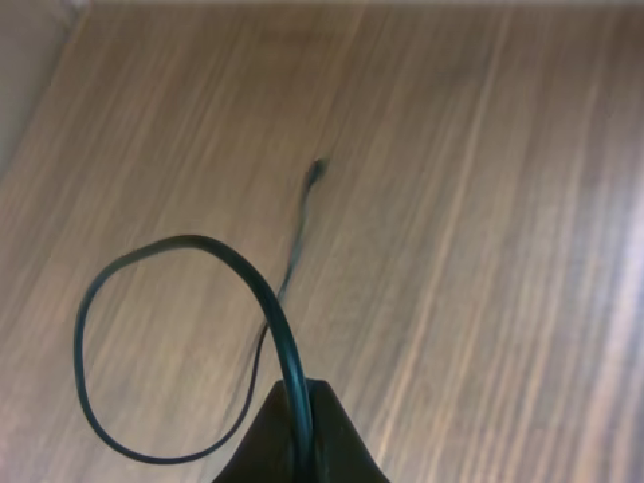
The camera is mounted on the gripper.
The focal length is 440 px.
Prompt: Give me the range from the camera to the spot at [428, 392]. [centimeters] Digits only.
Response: 28.9

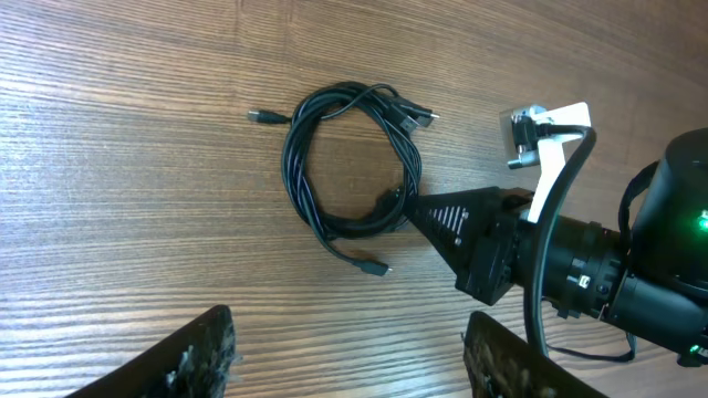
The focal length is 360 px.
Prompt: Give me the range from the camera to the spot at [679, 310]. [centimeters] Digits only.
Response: 18.6

